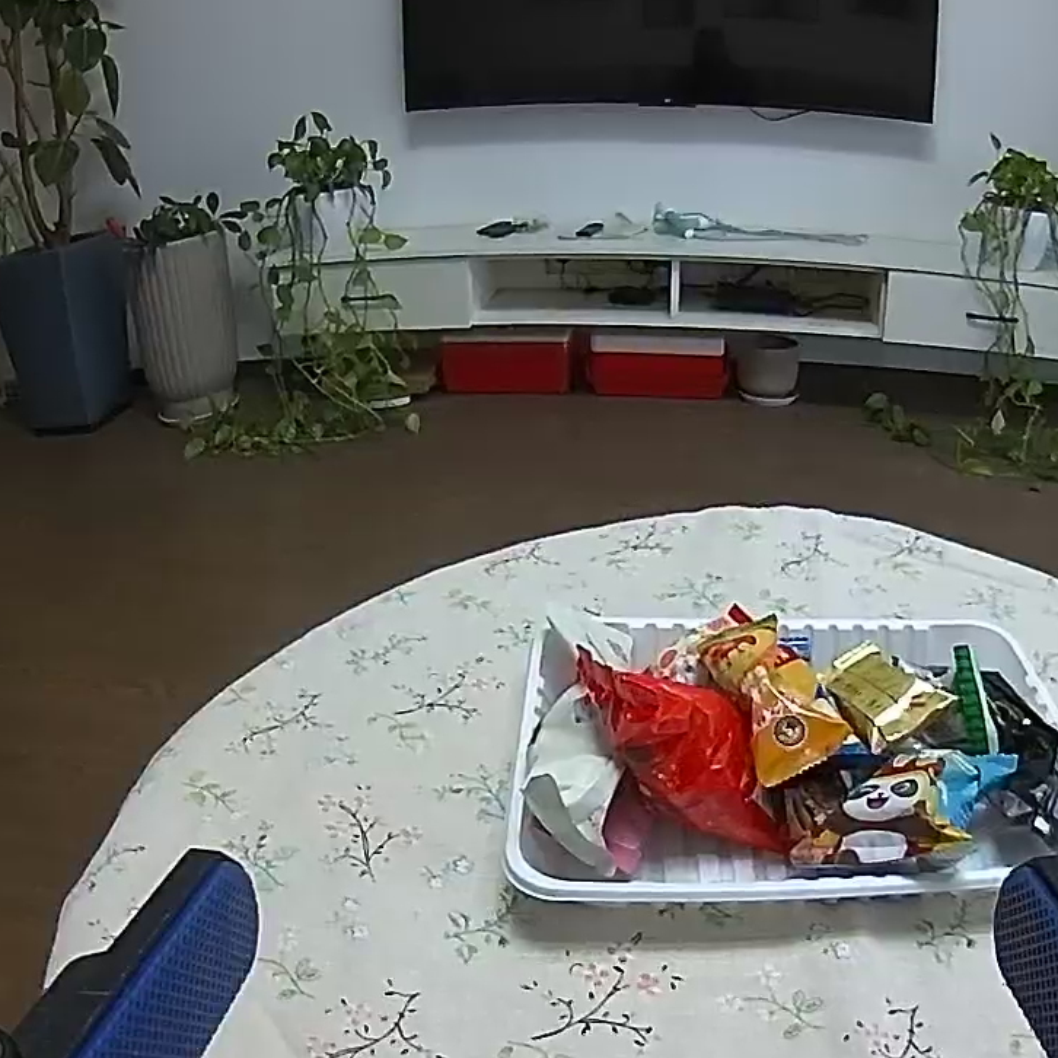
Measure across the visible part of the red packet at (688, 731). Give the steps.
True span: about 5.8 cm
Endpoints: (660, 810), (705, 685)
Span in pixels = sqrt((705 - 660)^2 + (810 - 685)^2) = 133 px
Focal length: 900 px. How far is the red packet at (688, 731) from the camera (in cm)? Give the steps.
Depth = focal length * true span / span in pixels = 900 * 5.8 / 133 = 39.2 cm
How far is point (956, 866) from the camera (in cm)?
36.7
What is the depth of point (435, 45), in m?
1.990
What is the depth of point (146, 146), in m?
2.135
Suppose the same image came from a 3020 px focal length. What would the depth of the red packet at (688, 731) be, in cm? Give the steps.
Depth = focal length * true span / span in pixels = 3020 * 5.8 / 133 = 131.7 cm
